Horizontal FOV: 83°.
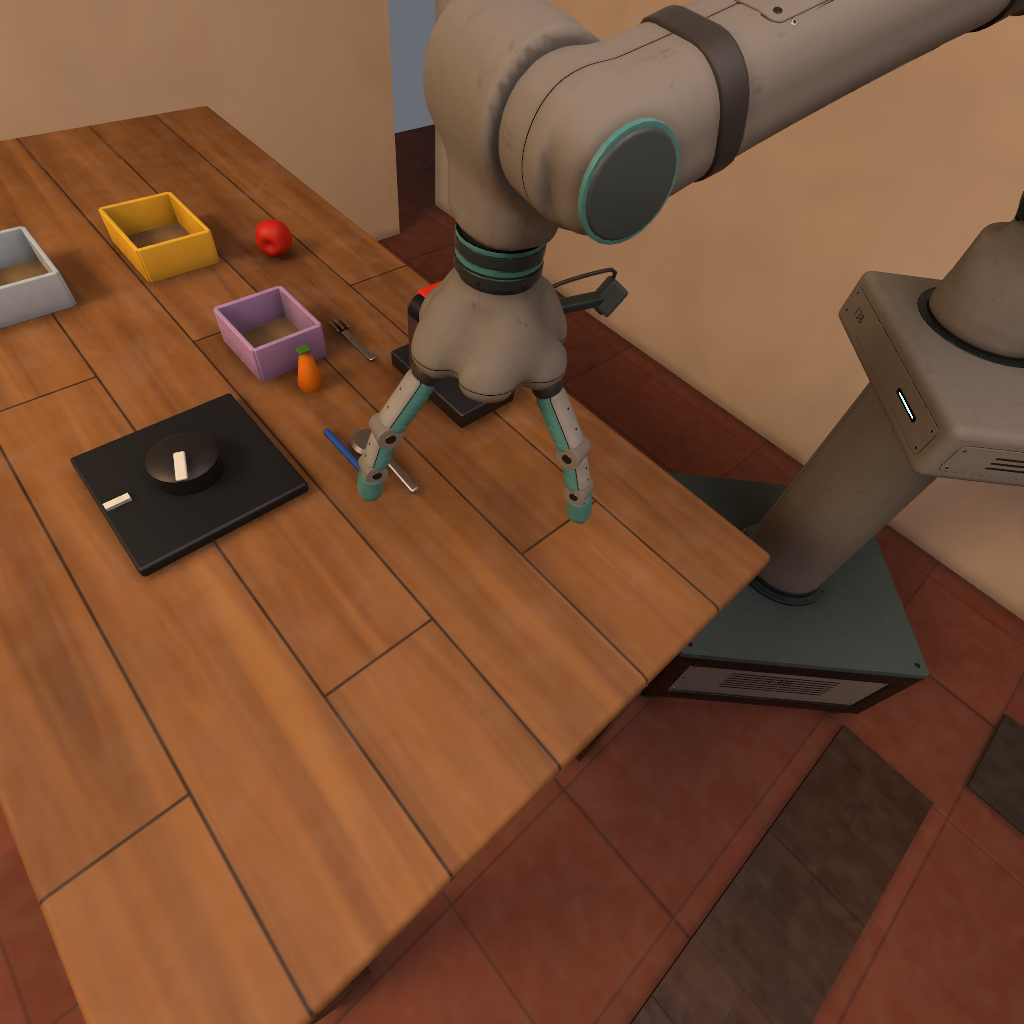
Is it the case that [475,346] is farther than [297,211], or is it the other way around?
[297,211]

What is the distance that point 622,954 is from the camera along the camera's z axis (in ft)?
3.47

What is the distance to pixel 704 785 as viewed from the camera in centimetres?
124.9

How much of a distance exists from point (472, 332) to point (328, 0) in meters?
2.00

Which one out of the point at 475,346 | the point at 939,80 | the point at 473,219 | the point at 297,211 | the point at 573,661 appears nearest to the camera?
the point at 473,219

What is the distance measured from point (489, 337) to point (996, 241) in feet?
2.29

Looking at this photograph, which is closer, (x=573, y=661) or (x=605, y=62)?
(x=605, y=62)

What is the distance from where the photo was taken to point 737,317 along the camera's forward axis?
1783mm

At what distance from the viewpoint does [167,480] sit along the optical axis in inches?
23.04

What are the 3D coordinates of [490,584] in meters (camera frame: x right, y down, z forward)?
(-0.022, 0.075, 0.598)

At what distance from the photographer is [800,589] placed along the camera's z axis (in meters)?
1.17

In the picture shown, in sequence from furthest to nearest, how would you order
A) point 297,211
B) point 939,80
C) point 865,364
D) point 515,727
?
point 939,80
point 297,211
point 865,364
point 515,727

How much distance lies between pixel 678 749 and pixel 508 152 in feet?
4.23

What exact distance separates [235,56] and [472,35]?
6.299 ft

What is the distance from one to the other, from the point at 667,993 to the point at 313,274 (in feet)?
4.45

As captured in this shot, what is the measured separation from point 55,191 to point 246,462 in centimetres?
72.0

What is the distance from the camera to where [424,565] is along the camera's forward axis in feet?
1.98

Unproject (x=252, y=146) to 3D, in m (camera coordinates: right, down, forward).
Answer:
(-0.498, -0.702, 1.108)

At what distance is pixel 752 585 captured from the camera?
1203 mm

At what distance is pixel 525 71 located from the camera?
0.868ft

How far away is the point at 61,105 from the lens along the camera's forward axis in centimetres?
147.7

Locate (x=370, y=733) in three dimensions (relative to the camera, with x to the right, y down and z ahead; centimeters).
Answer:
(-12.2, 19.1, 49.9)

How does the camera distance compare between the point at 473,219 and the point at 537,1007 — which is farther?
the point at 537,1007
